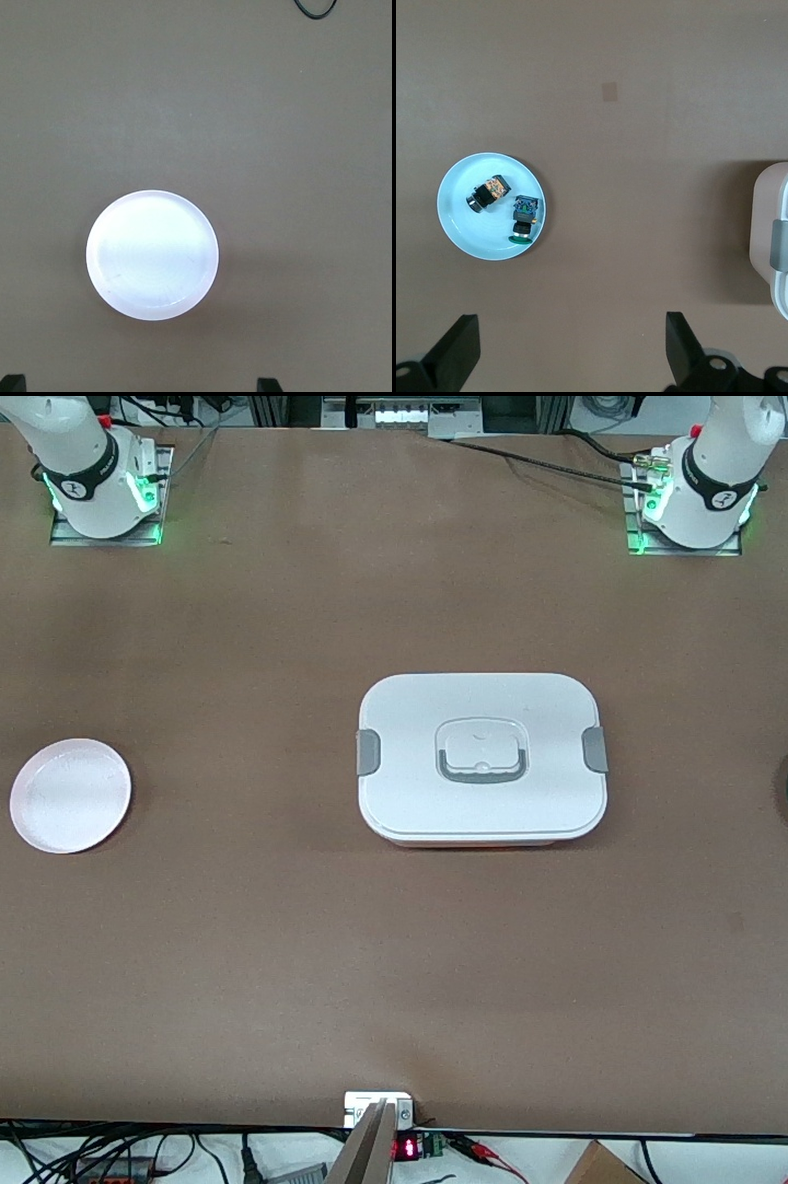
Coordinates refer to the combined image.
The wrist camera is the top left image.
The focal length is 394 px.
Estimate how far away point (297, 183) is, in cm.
54.6
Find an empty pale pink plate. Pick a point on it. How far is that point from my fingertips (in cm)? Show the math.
Where the fingertips would meet: at (145, 387), depth ≈ 16.4 cm
Empty pale pink plate: at (153, 255), depth ≈ 55.5 cm
Forward = object depth - fingertip depth = 55.5 - 16.4 = 39.1 cm
Right of the fingertips ≈ -1.4 cm
Down from the fingertips ≈ -4.4 cm
Distance = √(forward² + right² + down²) = √(39.1² + (-1.4)² + (-4.4)²) = 39.4 cm
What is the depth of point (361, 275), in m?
0.562
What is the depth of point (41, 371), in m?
0.587
